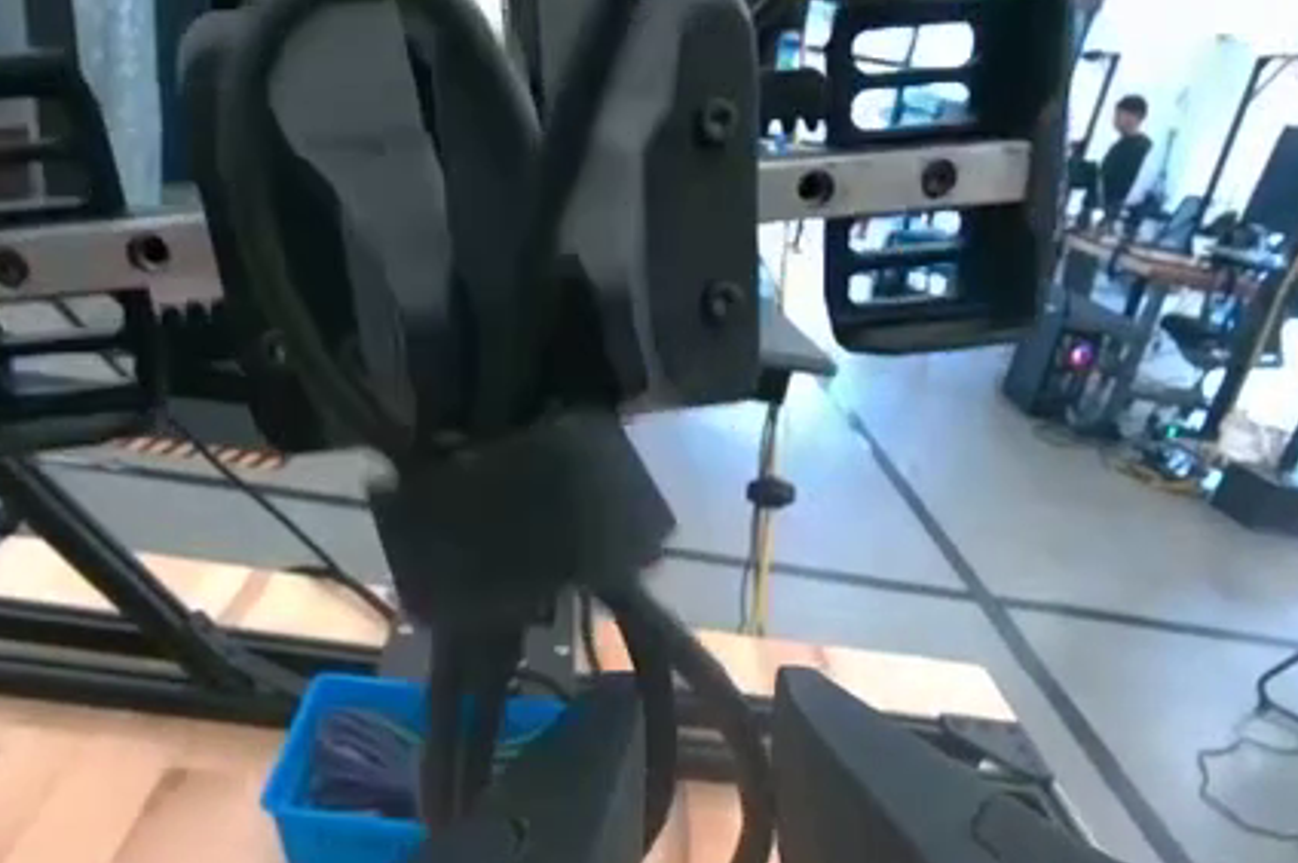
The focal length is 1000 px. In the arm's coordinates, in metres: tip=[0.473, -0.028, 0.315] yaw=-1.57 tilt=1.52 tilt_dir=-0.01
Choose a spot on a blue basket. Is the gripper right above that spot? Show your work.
Blue basket: pixel (344, 846)
Spot straight below the gripper: below the picture
Gap right in the picture ≈ -0.093 m
Gap up in the picture ≈ 0.281 m
Picture right, in the arm's axes = (cos(yaw), sin(yaw)) = (cos(-1.57), sin(-1.57)) = (0.001, -1.000)
Picture up, in the arm's axes = (-sin(yaw), cos(yaw)) = (1.000, 0.001)
Move = gap right * picture right + gap up * picture up = -0.093 * (0.001, -1.000) + 0.281 * (1.000, 0.001) = (0.281, 0.093) m
Goal = tip + move = (0.473, -0.028) + (0.281, 0.093) = (0.754, 0.065) m
Length of the move = sqrt(0.281^2 + 0.093^2) = 0.296 m
Lined up (within 0.02 m)? 0.296 >= 0.02, so no
